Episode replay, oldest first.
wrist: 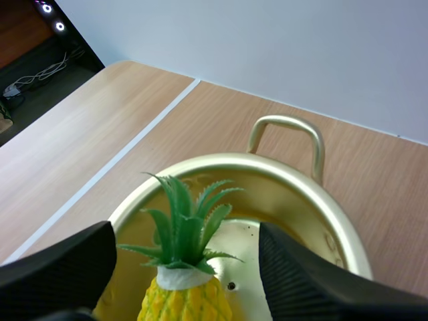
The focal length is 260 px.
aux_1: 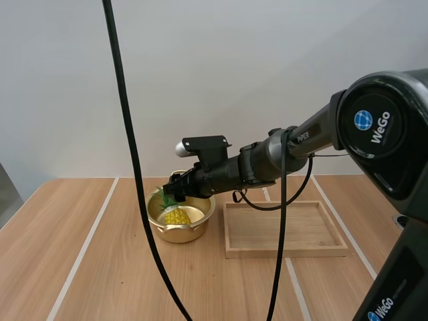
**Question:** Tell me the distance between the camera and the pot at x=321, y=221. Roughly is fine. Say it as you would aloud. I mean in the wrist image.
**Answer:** Fifteen centimetres

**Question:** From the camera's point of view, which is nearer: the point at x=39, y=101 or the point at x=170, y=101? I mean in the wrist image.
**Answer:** The point at x=170, y=101

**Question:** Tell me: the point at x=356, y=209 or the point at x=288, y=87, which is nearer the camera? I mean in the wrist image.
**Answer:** The point at x=356, y=209

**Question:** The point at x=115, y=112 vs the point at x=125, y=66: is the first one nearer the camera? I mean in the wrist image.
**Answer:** Yes

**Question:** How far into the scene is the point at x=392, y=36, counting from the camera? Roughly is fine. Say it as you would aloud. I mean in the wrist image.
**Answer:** Eighteen centimetres

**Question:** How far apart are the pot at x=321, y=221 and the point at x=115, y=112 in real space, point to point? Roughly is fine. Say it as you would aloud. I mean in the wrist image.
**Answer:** Thirty-three centimetres

